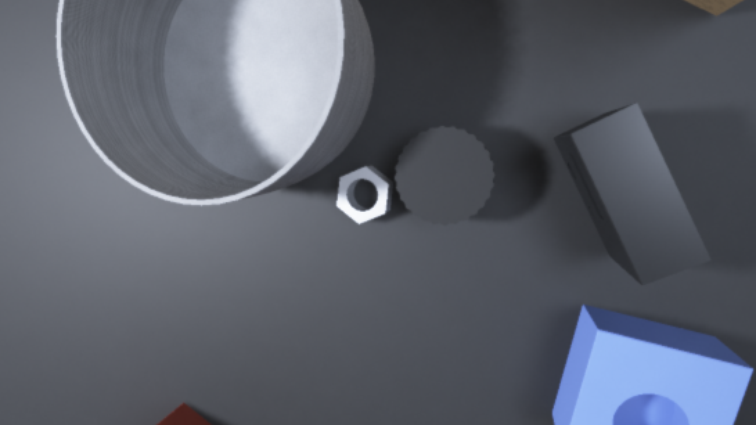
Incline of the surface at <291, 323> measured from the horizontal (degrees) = 0°
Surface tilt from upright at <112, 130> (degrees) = 1°
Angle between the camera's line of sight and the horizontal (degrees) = 75°
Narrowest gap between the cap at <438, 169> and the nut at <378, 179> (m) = 0.006 m
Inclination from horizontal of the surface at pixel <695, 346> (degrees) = 90°
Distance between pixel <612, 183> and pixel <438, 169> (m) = 0.073 m
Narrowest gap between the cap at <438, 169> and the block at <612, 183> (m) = 0.030 m
